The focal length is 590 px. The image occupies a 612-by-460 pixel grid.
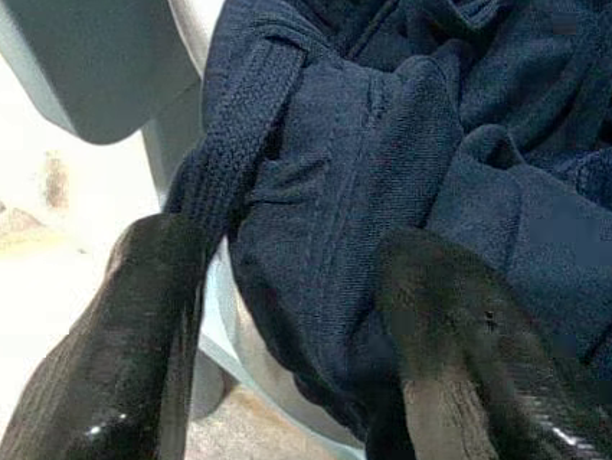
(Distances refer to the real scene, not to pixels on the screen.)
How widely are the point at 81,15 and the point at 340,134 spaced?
0.140 m

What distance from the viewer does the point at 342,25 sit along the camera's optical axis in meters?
0.162

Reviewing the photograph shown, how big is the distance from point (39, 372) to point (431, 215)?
0.084m

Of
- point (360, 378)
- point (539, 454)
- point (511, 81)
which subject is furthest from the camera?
point (511, 81)

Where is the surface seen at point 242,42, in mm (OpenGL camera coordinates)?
(-14, 41, -125)

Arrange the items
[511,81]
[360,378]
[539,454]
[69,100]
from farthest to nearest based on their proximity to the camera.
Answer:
[69,100], [511,81], [360,378], [539,454]

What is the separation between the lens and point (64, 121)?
0.773ft

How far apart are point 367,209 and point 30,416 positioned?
7.1cm

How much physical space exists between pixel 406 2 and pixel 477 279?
4.14 inches

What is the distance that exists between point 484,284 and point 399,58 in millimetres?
102

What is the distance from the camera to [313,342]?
110 mm

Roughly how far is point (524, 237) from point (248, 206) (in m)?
0.056

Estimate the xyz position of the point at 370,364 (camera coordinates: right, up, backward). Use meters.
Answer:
(0.011, -0.024, -0.104)

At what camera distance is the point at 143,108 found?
0.262 metres

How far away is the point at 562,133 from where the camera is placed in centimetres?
15.0

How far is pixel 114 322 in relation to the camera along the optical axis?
2.56 inches

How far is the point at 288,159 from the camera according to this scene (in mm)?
117

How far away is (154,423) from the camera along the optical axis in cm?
6.0

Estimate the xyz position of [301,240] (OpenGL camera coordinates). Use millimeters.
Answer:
(-1, -2, -112)

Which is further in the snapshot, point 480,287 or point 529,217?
point 529,217

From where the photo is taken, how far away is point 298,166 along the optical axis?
0.380 ft

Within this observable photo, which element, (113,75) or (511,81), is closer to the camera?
(511,81)

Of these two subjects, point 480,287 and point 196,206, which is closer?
point 480,287
